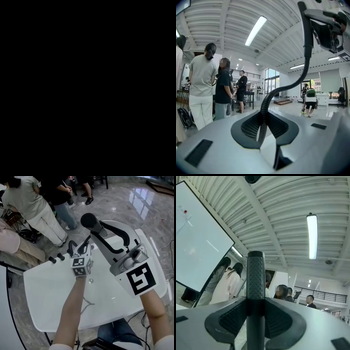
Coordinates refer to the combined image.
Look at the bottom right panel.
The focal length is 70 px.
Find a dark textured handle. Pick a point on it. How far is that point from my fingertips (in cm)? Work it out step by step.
Where the fingertips would meet: pixel (251, 296), depth: about 10.7 cm
Dark textured handle: pixel (255, 279), depth: about 9.7 cm
Ahead = object depth - fingertip depth = 9.7 - 10.7 = -1.0 cm
Right of the fingertips: about 0.6 cm
Down from the fingertips: about -3.1 cm
Total distance = sqrt(ahead^2 + right^2 + down^2) = sqrt((-1.0)^2 + 0.6^2 + (-3.1)^2) = 3.3 cm
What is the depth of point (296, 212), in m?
1.16
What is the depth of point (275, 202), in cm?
118.0
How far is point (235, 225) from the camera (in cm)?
229.2
